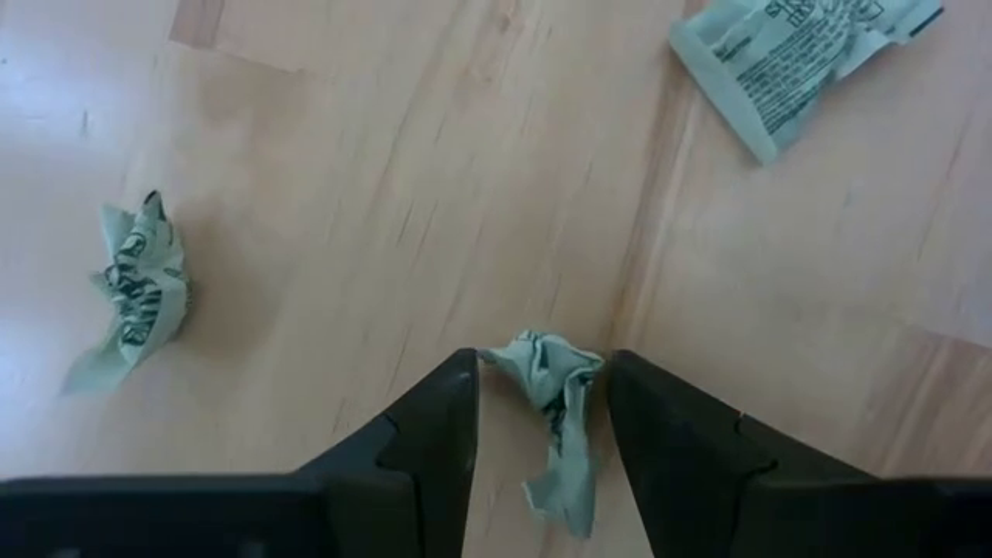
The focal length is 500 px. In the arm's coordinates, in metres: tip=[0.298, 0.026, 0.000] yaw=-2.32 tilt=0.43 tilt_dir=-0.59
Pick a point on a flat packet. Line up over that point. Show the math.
Flat packet: pixel (799, 58)
Spot straight below the gripper: (546, 371)
Gap right in the image ≈ 0.056 m
Gap up in the image ≈ 0.068 m
Image right, in the arm's axes = (cos(yaw), sin(yaw)) = (cos(-2.32), sin(-2.32)) = (-0.681, -0.732)
Image up, in the arm's axes = (-sin(yaw), cos(yaw)) = (0.732, -0.681)
Move = gap right * image right + gap up * image up = 0.056 * (-0.681, -0.732) + 0.068 * (0.732, -0.681) = (0.012, -0.087) m
Goal = tip + move = (0.298, 0.026) + (0.012, -0.087) = (0.310, -0.061) m
Length of the move = sqrt(0.012^2 + (-0.087)^2) = 0.088 m
Lined up before the move (within 0.02 m)? 0.088 >= 0.02, so no
